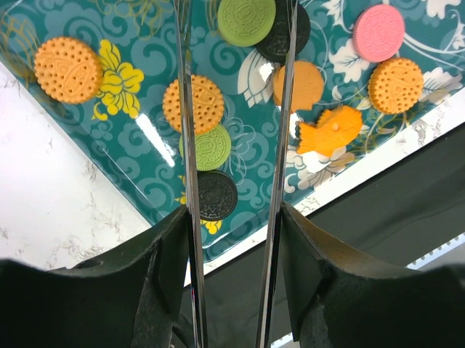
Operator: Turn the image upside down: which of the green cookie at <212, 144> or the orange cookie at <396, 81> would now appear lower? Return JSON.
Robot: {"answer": "the orange cookie"}
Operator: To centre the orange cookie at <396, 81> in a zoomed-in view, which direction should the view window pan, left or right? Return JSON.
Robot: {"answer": "right"}
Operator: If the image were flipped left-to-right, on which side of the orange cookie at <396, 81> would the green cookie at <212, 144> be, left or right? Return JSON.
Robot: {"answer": "right"}
